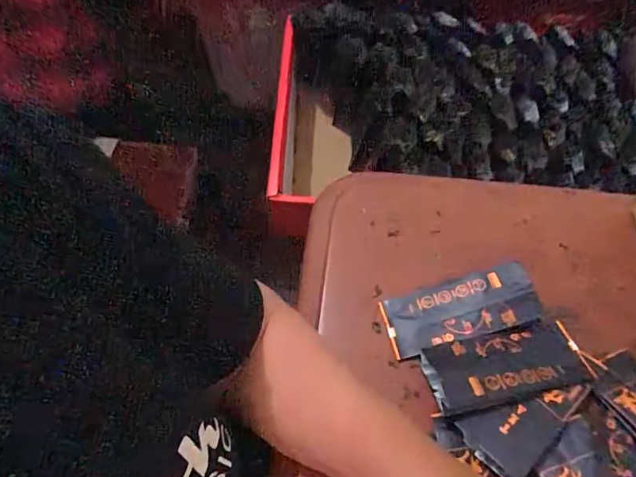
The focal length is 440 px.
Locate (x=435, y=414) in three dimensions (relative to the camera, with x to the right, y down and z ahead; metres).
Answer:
(0.093, 0.136, 0.342)

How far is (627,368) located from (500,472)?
145mm

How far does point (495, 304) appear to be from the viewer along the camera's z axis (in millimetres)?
371

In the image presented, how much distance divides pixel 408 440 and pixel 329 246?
0.611ft

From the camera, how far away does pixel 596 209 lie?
1.424 ft

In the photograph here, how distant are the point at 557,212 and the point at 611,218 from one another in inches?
1.95

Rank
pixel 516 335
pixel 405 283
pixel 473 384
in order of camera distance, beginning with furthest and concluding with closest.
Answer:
pixel 405 283 > pixel 516 335 > pixel 473 384

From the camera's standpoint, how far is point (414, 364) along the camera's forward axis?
364mm

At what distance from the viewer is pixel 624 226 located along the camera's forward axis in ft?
1.37

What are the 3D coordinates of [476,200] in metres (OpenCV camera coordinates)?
(0.162, -0.039, 0.440)

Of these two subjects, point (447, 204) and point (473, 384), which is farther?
point (447, 204)

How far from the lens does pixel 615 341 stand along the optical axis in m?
0.37

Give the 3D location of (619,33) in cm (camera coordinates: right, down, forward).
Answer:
(43.5, -29.4, 61.6)

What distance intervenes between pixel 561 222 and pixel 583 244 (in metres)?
0.03

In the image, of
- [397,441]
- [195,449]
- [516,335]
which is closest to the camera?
[195,449]

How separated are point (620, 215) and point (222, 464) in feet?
1.38

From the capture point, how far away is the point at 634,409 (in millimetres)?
325

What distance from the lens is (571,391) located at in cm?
33.6

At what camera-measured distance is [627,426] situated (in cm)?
31.9

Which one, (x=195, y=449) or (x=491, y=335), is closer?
(x=195, y=449)

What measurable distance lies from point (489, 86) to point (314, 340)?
0.44 metres

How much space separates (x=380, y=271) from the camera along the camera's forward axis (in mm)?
412
